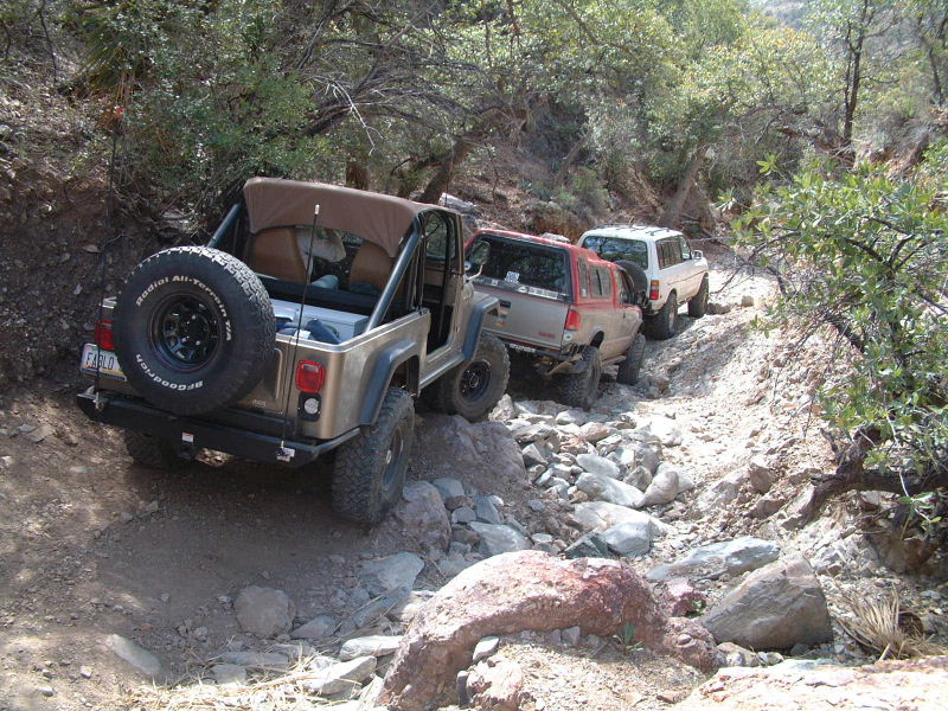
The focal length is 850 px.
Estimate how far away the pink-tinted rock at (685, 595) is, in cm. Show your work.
Edges: (665, 597), (704, 597)
True span ≈ 24.1 cm
Span in the image = 704 − 665 = 39 px
Depth = focal length × true span ÷ span in the image = 850 × 24.1 ÷ 39 = 525.3 cm
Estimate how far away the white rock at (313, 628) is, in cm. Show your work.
Edges: (292, 638), (335, 621)
True span ≈ 26.1 cm
Span in the image = √((335 − 292)² + (638 − 621)²) = 46 px
Depth = focal length × true span ÷ span in the image = 850 × 26.1 ÷ 46 = 482.3 cm
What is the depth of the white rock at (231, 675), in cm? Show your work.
Edges: (211, 671), (247, 673)
True span ≈ 17.5 cm
Span in the image = √((247 − 211)² + (673 − 671)²) = 36 px
Depth = focal length × true span ÷ span in the image = 850 × 17.5 ÷ 36 = 413.2 cm
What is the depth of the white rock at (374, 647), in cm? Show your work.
Edges: (339, 651), (400, 645)
True span ≈ 31.5 cm
Span in the image = √((400 − 339)² + (651 − 645)²) = 61 px
Depth = focal length × true span ÷ span in the image = 850 × 31.5 ÷ 61 = 438.9 cm
